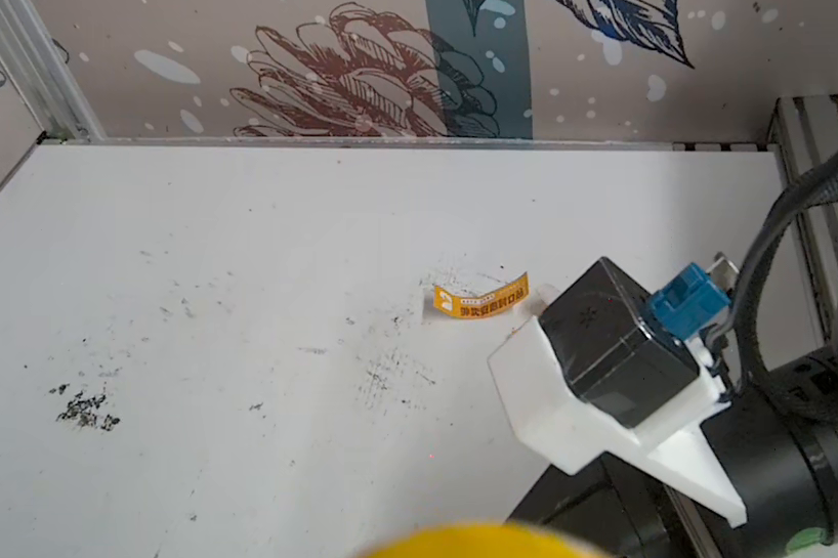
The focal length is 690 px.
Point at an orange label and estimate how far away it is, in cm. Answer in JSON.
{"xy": [459, 305], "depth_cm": 49.9}
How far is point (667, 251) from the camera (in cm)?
51.3
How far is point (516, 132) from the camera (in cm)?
68.7
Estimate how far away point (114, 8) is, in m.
0.66
